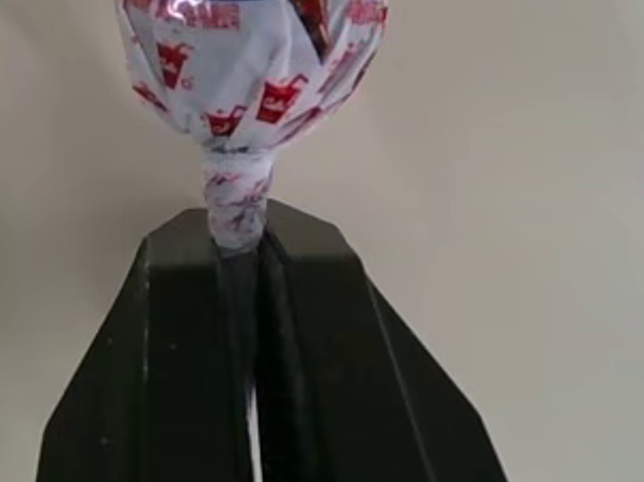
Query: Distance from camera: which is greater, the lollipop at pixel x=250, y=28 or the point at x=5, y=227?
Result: The point at x=5, y=227 lies farther out.
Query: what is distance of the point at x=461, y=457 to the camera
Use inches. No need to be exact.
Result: Roughly 3 inches from the viewpoint.
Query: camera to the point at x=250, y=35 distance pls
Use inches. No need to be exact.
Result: It's about 3 inches away.
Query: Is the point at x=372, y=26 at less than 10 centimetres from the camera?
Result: yes
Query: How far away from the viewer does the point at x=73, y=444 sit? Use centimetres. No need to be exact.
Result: The point at x=73, y=444 sits about 7 centimetres away.
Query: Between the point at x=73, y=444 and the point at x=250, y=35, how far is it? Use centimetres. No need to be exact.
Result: My estimate is 4 centimetres.
